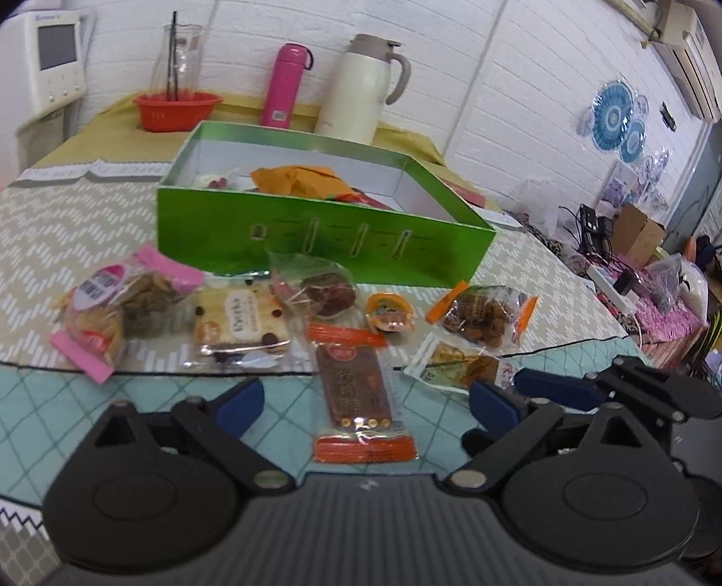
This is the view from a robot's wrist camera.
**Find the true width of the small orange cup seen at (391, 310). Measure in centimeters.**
3.7

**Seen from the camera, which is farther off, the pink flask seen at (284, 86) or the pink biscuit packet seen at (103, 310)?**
pink flask

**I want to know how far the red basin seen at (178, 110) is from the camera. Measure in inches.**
17.4

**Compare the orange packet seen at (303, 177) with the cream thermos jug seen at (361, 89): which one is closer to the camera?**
orange packet

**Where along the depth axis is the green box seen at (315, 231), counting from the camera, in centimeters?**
23.3

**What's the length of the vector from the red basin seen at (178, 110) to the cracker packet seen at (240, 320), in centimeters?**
49.5

